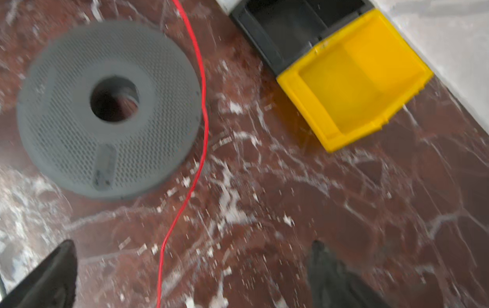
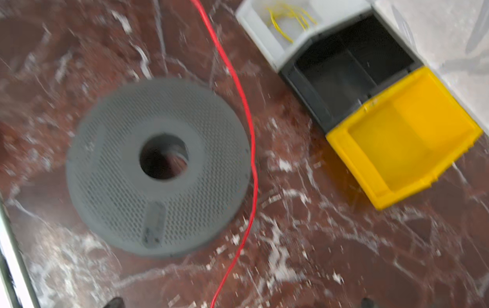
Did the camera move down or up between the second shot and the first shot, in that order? Down
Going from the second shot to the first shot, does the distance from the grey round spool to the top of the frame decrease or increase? Decrease
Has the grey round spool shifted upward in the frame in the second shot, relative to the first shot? No
